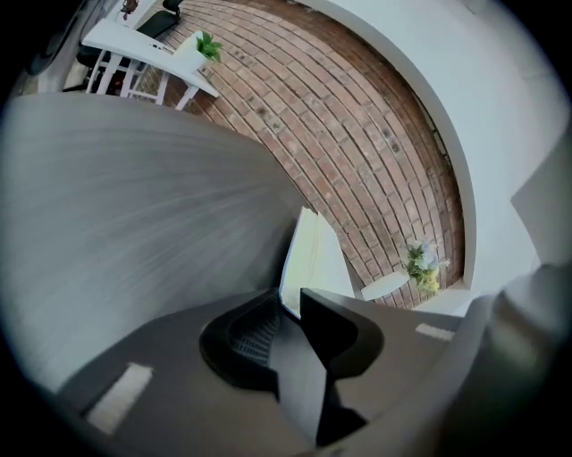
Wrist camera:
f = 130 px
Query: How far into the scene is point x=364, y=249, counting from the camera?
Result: 24 in
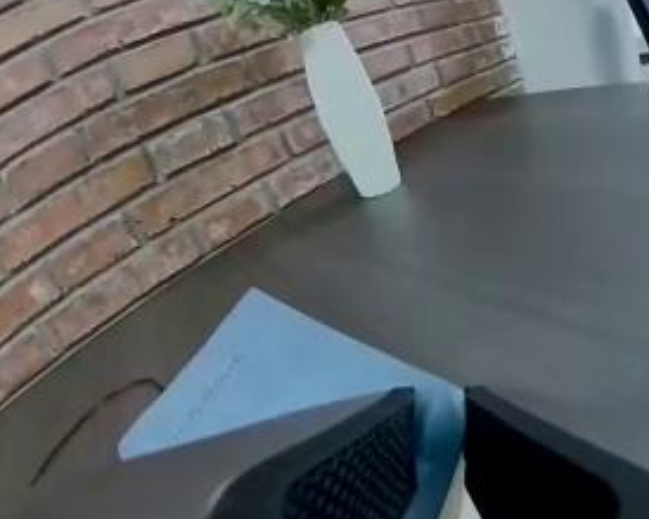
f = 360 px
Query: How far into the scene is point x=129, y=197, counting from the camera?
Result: 18 in
